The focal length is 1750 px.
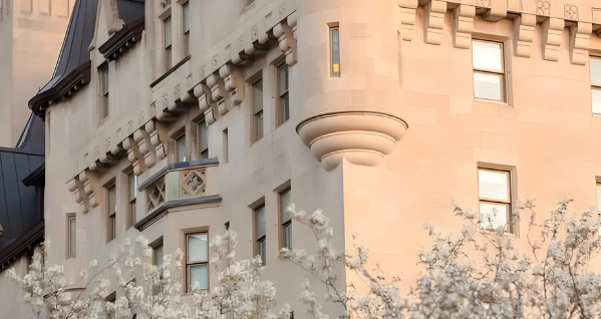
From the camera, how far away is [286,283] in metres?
38.2

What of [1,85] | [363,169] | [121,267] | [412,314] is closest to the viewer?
[412,314]

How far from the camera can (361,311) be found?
31234mm

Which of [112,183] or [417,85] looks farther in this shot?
[112,183]

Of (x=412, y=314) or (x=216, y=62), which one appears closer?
(x=412, y=314)

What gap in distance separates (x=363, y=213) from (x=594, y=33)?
7.85 meters

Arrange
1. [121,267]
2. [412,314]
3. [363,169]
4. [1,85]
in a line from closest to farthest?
[412,314] < [363,169] < [121,267] < [1,85]

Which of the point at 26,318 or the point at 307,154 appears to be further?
the point at 26,318

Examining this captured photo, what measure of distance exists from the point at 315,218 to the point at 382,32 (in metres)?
9.55

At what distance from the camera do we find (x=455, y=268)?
89.1 ft

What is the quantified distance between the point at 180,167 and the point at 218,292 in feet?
35.2

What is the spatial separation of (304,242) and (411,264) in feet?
7.98

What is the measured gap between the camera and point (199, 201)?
4213 centimetres

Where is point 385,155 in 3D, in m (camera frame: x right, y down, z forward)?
(1.81, -0.07, 37.33)

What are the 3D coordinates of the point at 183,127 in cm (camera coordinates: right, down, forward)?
(-299, -80, 4463)

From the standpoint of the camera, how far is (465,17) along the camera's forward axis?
1540 inches

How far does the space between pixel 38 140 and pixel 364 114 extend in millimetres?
30492

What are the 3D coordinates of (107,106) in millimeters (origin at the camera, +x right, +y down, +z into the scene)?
(-5382, -1472, 48955)

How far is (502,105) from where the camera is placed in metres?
39.2

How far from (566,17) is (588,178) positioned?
3.70 meters

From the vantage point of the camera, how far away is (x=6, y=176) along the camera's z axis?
58962mm

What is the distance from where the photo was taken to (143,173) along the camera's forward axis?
152ft

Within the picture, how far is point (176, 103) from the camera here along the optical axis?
145 feet
